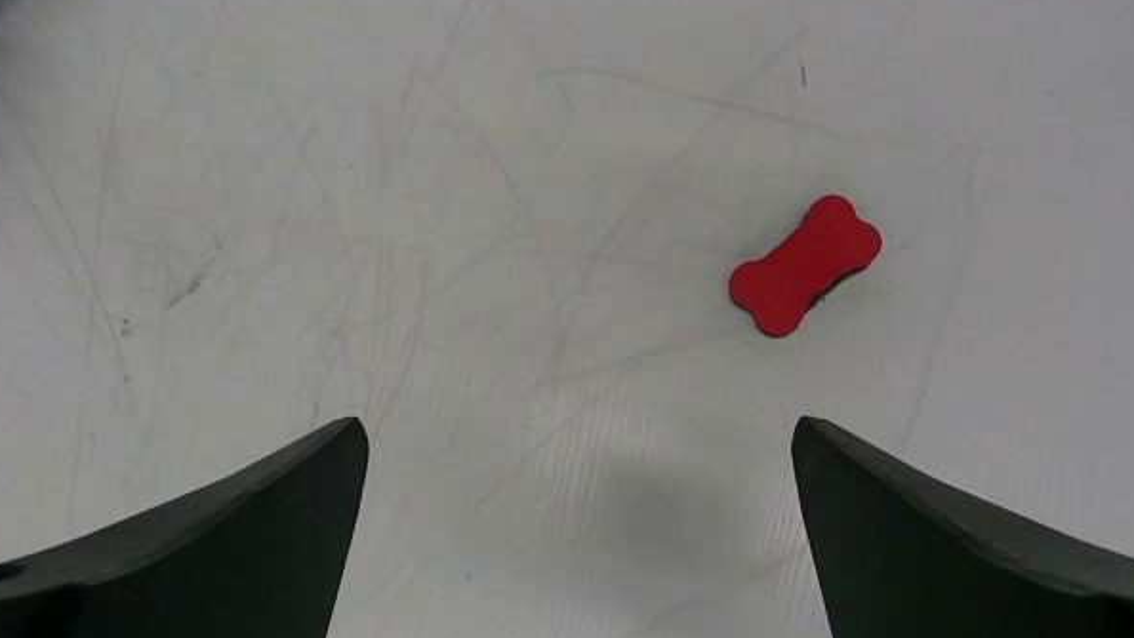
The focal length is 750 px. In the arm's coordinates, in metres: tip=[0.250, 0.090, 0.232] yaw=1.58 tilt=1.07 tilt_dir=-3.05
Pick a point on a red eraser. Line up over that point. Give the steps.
Red eraser: pixel (805, 265)
Going straight down, the gripper lands at: (645, 466)
Error right in the picture: about 0.078 m
Error up in the picture: about 0.093 m
Picture right, in the arm's axes = (cos(yaw), sin(yaw)) = (cos(1.58), sin(1.58)) = (-0.009, 1.000)
Picture up, in the arm's axes = (-sin(yaw), cos(yaw)) = (-1.000, -0.009)
Move = error right * picture right + error up * picture up = 0.078 * (-0.009, 1.000) + 0.093 * (-1.000, -0.009) = (-0.094, 0.077) m
Target = tip + move = (0.250, 0.090) + (-0.094, 0.077) = (0.156, 0.167) m
Distance to move = sqrt((-0.094)^2 + 0.077^2) = 0.122 m
Lined up to begin with (within 0.02 m)? 0.122 >= 0.02, so no
